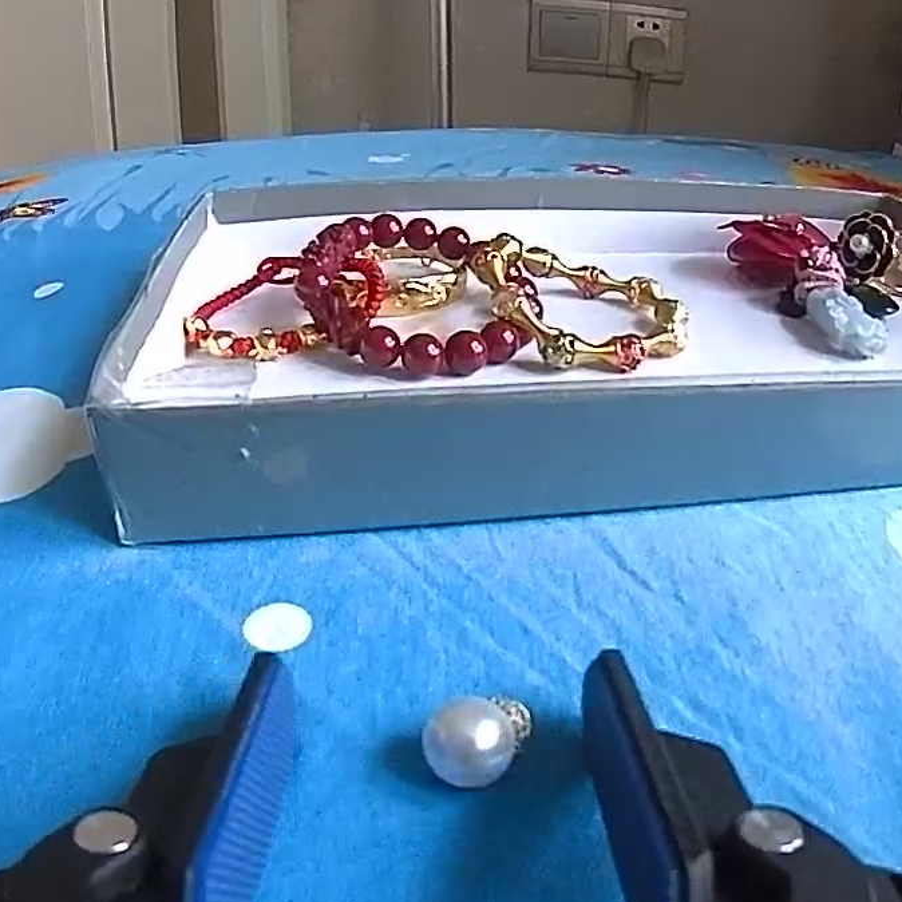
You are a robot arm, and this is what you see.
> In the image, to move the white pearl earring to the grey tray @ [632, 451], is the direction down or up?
up
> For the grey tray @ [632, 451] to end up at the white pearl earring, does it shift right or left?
left
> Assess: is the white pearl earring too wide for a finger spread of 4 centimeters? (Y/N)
N
